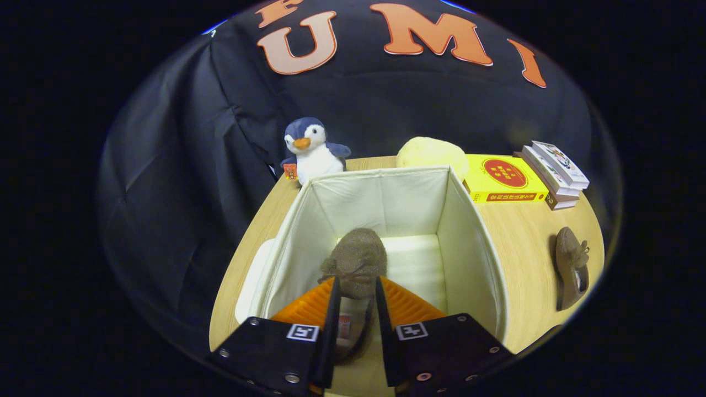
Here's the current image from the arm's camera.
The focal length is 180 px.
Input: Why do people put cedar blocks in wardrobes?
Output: To keep moths away
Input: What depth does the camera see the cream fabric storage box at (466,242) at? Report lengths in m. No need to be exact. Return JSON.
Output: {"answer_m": 0.16}
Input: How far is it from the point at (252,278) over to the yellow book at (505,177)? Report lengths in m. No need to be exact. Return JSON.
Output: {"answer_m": 0.64}
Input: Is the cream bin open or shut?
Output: Open at the top
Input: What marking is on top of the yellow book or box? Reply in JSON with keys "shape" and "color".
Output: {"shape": "circle", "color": "red"}
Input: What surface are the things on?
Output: They are on a light wood-coloured tabletop.
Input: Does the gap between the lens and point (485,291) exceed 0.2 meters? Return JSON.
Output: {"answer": false}
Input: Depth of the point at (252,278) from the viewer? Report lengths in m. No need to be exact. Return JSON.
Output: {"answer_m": 0.30}
